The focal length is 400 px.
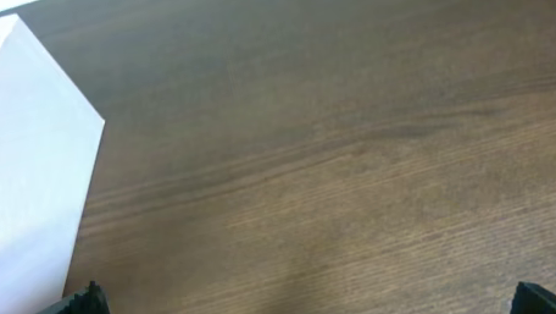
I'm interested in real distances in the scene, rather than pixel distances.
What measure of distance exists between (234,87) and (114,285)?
181 mm

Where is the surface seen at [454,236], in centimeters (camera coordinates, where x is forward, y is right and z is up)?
(21.7, 10.0, -4.5)

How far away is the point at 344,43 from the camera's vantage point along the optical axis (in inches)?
13.74

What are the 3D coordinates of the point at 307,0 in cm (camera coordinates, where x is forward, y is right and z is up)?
(40.9, 3.2, 16.1)

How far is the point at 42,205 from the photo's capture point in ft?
0.83

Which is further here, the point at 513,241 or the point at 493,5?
the point at 493,5

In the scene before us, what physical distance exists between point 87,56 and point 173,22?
0.10 m

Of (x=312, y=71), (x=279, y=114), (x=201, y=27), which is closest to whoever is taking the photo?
(x=279, y=114)

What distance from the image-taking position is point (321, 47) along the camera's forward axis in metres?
0.35

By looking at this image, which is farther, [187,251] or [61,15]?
[61,15]

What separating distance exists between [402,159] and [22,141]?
0.24 m

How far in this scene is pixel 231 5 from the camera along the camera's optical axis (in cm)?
43.5

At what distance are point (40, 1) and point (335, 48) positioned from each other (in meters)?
0.44

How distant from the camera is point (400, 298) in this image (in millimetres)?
203

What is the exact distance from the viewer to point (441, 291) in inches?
7.88

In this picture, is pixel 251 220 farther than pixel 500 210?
Yes

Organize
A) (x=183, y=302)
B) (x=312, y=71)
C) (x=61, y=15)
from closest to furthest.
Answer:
(x=183, y=302), (x=312, y=71), (x=61, y=15)

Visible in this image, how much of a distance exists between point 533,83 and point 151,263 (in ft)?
0.95

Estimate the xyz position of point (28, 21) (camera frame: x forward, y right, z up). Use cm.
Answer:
(52.3, -31.8, 17.3)

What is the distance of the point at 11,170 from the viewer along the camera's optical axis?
23.4cm

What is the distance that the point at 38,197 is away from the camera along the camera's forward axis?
0.25 m

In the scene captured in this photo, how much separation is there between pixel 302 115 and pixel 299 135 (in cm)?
1.9

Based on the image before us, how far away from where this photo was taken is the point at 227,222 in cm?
25.8
